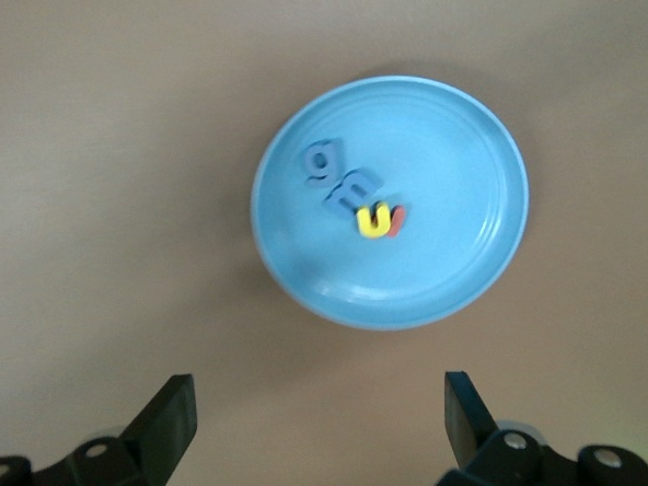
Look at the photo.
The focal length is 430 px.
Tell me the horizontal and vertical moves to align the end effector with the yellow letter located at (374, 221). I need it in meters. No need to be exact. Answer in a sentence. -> The move is 0.03 m to the right and 0.04 m up.
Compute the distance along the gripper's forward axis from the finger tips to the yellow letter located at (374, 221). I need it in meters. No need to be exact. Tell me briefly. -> 0.17 m ahead.
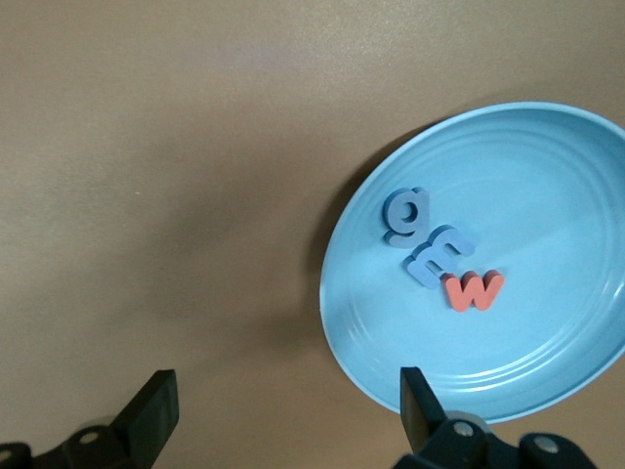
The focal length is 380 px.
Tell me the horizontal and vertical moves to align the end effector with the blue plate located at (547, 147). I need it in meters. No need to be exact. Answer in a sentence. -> The move is 0.14 m to the right and 0.10 m up.
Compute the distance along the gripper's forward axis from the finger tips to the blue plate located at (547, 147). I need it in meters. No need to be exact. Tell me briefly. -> 0.05 m ahead.
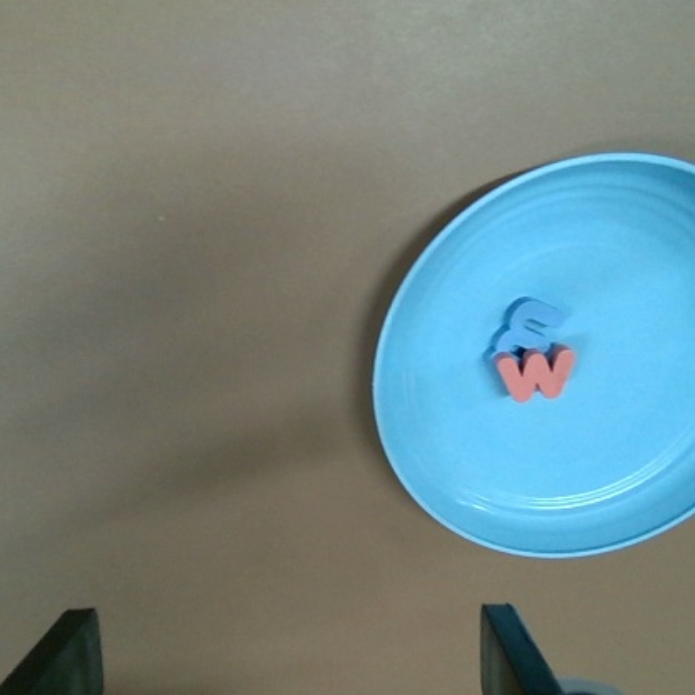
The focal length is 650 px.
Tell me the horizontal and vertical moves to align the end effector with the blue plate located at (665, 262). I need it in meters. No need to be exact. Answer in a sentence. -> The move is 0.16 m to the right and 0.10 m up.
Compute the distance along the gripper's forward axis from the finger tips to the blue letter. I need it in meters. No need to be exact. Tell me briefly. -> 0.15 m ahead.
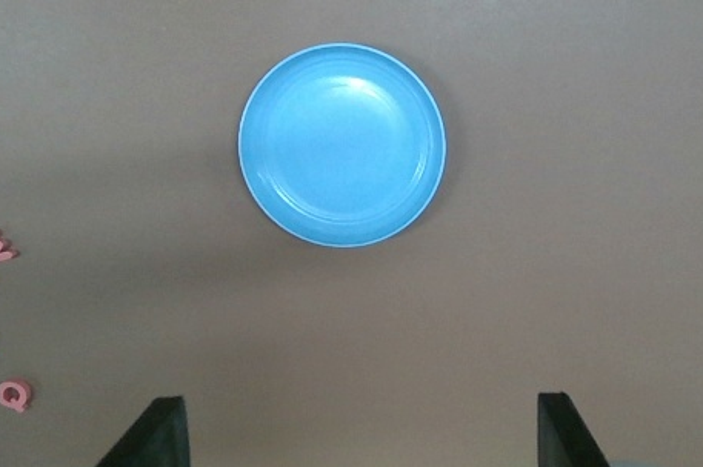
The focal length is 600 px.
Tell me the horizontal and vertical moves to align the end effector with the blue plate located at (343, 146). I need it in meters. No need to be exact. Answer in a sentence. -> The move is 0.04 m to the left and 0.05 m up.
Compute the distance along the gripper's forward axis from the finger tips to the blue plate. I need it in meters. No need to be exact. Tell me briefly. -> 0.43 m ahead.
